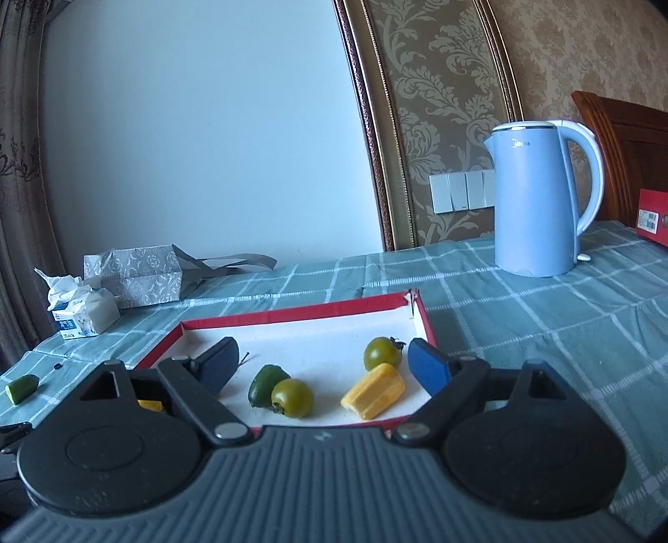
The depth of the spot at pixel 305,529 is 33 millimetres.
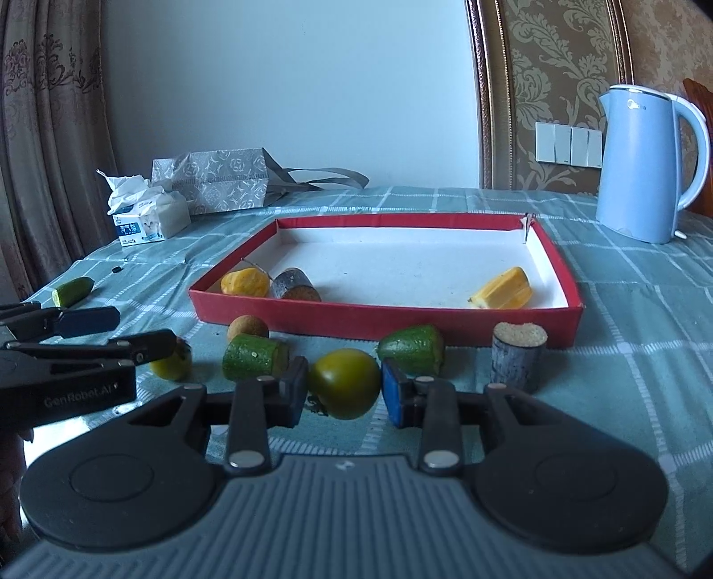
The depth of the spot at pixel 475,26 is 501 millimetres.
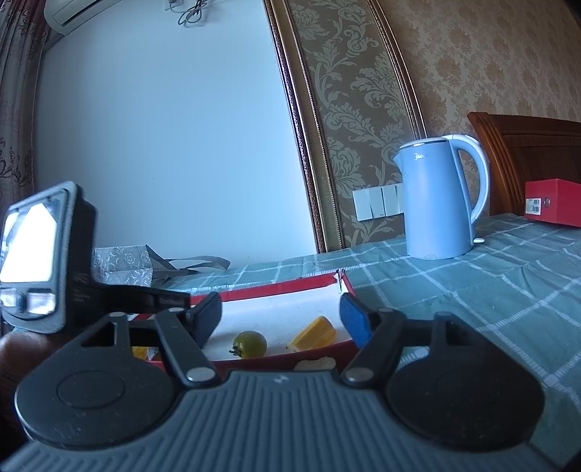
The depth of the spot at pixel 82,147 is 886 millimetres.
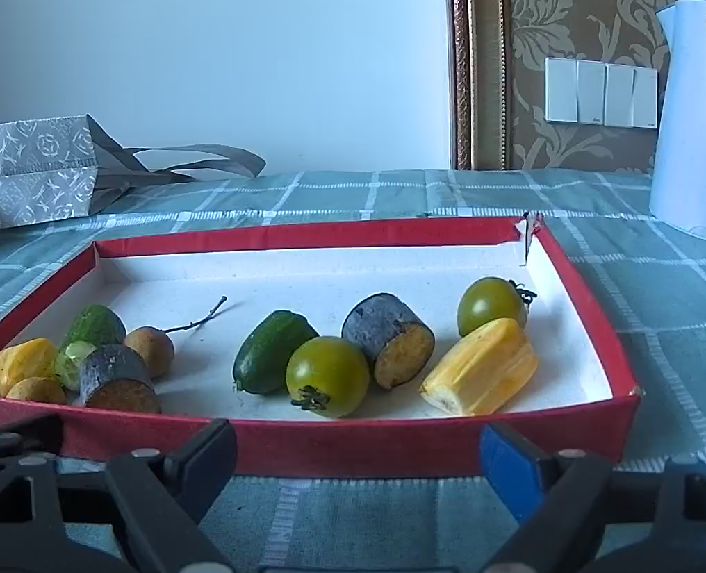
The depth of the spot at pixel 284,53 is 709 millimetres.
